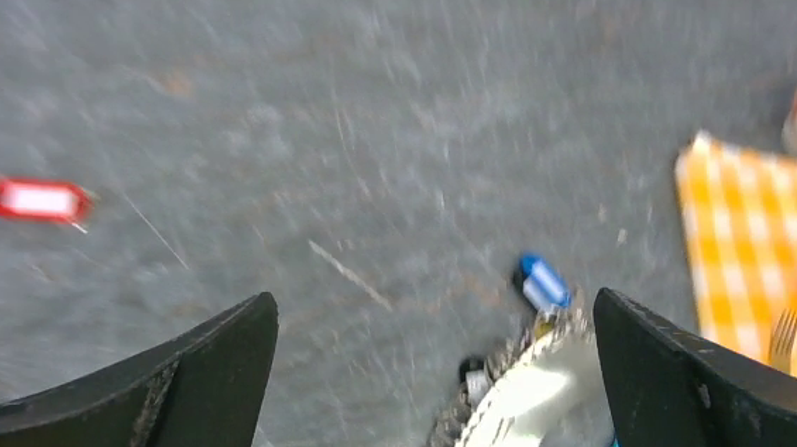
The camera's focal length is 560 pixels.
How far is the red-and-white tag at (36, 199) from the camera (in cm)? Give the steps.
Physical size ≈ 2.4 cm
Edges: (34, 220), (39, 179)
Apparent size = √((39 − 34)² + (220 − 179)²) = 41 px
Depth = focal length × physical size / apparent size = 560 × 2.4 / 41 = 32.8 cm
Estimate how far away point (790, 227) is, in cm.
53.0
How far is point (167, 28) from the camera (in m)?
0.368
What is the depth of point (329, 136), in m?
0.387
